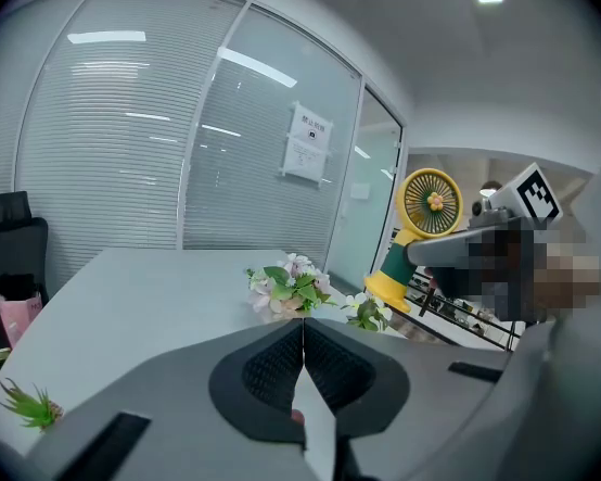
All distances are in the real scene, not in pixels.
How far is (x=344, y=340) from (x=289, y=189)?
102.8 cm

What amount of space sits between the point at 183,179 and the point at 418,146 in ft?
8.192

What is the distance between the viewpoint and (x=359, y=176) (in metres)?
1.970

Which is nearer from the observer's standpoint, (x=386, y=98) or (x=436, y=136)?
(x=386, y=98)

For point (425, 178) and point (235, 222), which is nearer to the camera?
point (425, 178)

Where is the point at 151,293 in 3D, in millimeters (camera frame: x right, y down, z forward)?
(-449, 161, 380)

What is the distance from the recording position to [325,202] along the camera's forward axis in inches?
48.26

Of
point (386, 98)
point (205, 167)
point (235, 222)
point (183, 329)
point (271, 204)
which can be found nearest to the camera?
point (183, 329)

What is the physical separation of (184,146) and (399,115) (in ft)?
7.299

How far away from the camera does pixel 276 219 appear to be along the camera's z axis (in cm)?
103.1

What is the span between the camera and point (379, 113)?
1.476 m

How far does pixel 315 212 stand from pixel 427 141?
6.168 feet

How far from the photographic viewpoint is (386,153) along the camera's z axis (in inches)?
69.62

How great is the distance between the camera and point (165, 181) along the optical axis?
628 millimetres

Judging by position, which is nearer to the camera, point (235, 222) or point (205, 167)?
point (205, 167)

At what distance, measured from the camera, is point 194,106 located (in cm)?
58.8

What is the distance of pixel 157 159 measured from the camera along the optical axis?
0.576 m

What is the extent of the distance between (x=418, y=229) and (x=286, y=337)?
6.32 inches

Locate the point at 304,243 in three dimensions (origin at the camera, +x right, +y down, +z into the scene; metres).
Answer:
(0.028, 0.024, 1.214)

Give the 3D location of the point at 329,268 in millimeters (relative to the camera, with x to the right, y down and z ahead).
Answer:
(423, 417, 2371)

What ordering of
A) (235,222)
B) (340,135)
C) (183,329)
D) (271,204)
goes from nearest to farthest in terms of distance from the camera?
(183,329)
(235,222)
(271,204)
(340,135)

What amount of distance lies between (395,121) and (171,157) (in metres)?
2.320

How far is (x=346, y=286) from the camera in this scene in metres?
2.259
